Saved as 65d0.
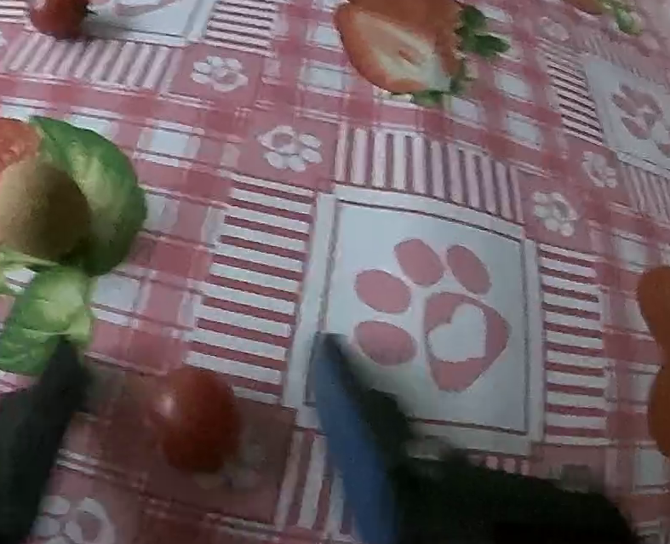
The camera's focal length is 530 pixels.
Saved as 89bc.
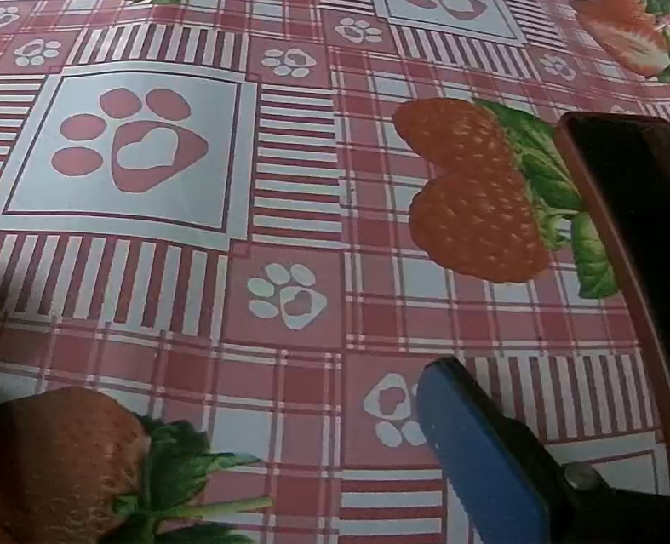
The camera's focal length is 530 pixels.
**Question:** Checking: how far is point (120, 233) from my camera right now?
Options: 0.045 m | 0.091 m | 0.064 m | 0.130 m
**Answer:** 0.130 m

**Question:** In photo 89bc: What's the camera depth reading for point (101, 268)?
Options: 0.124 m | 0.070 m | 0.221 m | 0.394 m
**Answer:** 0.124 m

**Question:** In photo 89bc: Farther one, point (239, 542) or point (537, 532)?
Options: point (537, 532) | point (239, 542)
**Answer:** point (239, 542)

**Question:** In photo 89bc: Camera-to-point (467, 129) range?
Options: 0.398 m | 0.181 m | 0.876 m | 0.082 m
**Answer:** 0.181 m

